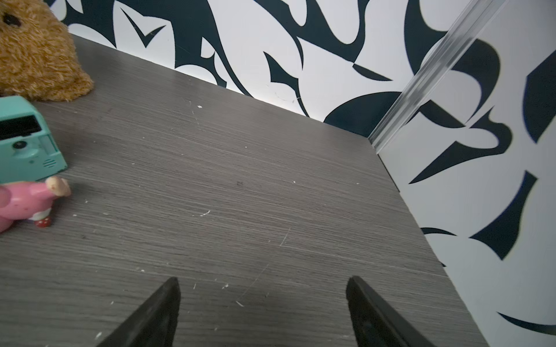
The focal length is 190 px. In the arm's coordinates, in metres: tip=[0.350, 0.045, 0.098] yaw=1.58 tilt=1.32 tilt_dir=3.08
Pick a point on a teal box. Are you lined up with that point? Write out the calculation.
Teal box: at (35, 145)
Spot straight below the gripper: (231, 332)
Offset right in the picture ≈ -0.189 m
Offset up in the picture ≈ 0.105 m
Picture right, in the arm's axes = (cos(yaw), sin(yaw)) = (cos(1.58), sin(1.58)) = (-0.009, 1.000)
Picture up, in the arm's axes = (-sin(yaw), cos(yaw)) = (-1.000, -0.009)
Move = offset right * picture right + offset up * picture up = -0.189 * (-0.009, 1.000) + 0.105 * (-1.000, -0.009) = (-0.103, -0.190) m
New position = tip + move = (0.350, 0.045) + (-0.103, -0.190) = (0.247, -0.145) m
Length of the move = sqrt((-0.103)^2 + (-0.190)^2) = 0.216 m
Lined up (within 0.02 m)? 0.216 >= 0.02, so no
